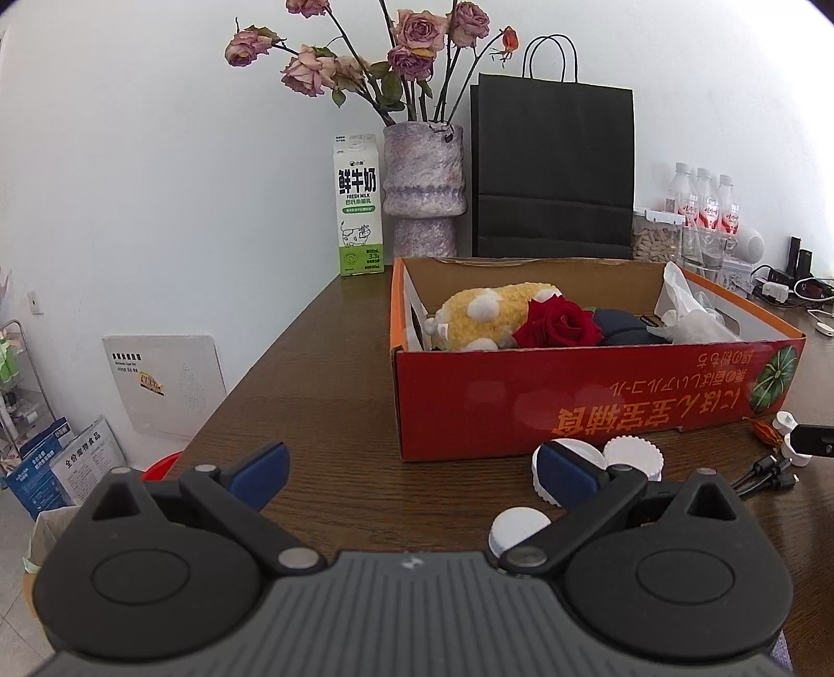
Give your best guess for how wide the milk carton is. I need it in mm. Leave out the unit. 70
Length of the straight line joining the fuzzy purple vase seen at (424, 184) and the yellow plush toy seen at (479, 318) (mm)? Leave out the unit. 352
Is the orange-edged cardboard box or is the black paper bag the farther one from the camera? black paper bag
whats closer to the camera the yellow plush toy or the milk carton yellow plush toy
